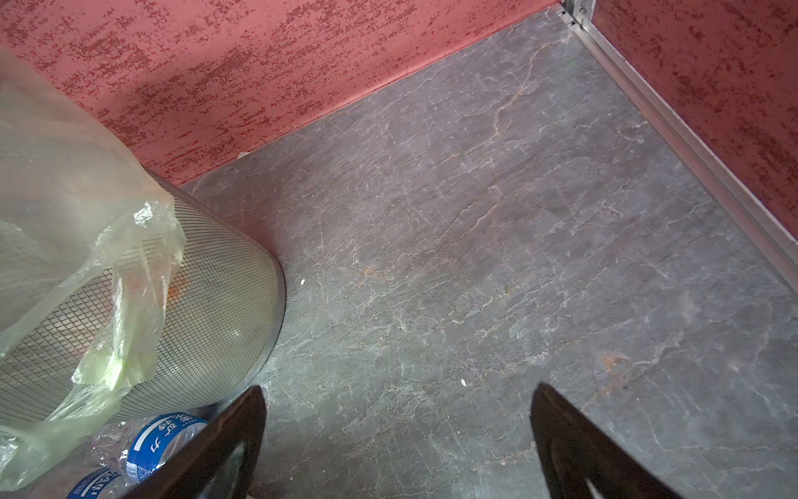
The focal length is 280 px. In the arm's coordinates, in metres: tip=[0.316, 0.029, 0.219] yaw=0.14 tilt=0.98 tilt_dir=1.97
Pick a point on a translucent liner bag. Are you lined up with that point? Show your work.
Translucent liner bag: pixel (65, 194)
Spot straight below the gripper: (468, 394)
Gap right in the picture ≈ -0.179 m
Gap up in the picture ≈ 0.097 m
Picture right, in the arm's axes = (cos(yaw), sin(yaw)) = (cos(0.14), sin(0.14)) = (0.990, 0.140)
Picture up, in the arm's axes = (-sin(yaw), cos(yaw)) = (-0.140, 0.990)
Move = gap right * picture right + gap up * picture up = -0.179 * (0.990, 0.140) + 0.097 * (-0.140, 0.990) = (-0.191, 0.071) m
Goal = tip + move = (0.316, 0.029) + (-0.191, 0.071) = (0.125, 0.100) m
Length of the move = sqrt((-0.191)^2 + 0.071^2) = 0.204 m
Lined up (within 0.02 m)? 0.204 >= 0.02, so no
